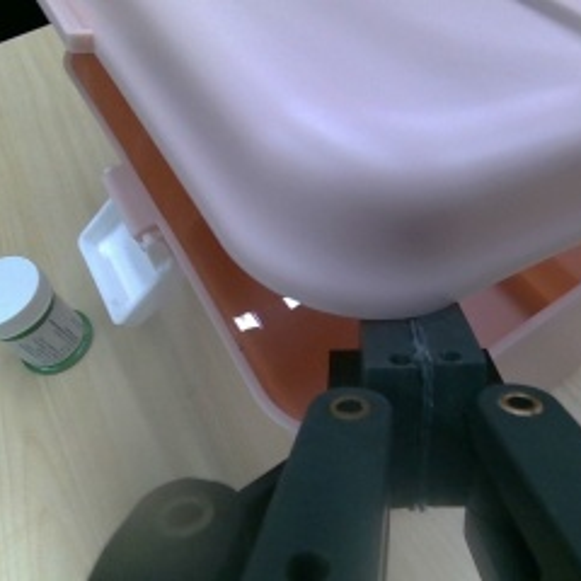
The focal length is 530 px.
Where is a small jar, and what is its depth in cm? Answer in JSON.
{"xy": [8, 306], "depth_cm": 23.9}
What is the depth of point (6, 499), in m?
0.24
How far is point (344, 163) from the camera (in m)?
0.07
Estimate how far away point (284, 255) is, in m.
0.09
